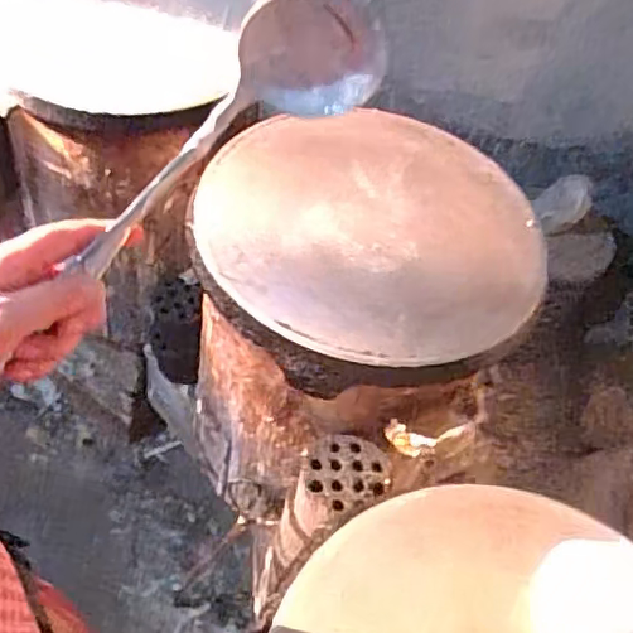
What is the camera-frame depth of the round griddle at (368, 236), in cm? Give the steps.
Edge pixels: (191, 247), (547, 250)
True size across the view ≈ 38.4 cm
Size in the image = √((547 − 191)² + (250 − 247)²) = 356 px
Focal length ≈ 730 px
Depth = focal length × true size / size in the image = 730 × 38.4 / 356 = 78.7 cm
